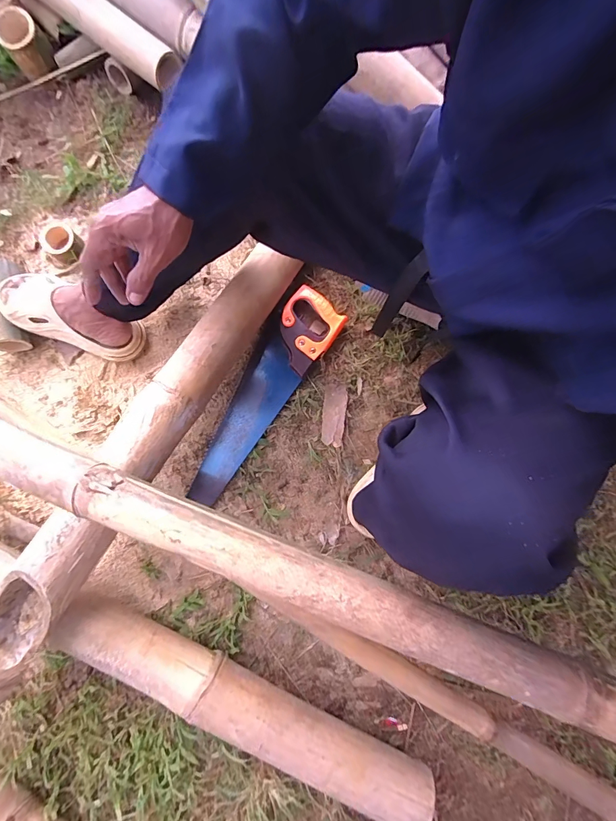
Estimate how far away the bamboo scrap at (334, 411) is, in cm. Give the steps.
Edge pixels: (337, 383), (330, 445)
True size ~ 11.6 cm
Apparent size = sqrt((337 - 330)**2 + (445 - 383)**2) = 62 px
Focal length ~ 380 px
Depth = focal length * true size / apparent size = 380 * 11.6 / 62 = 71.1 cm
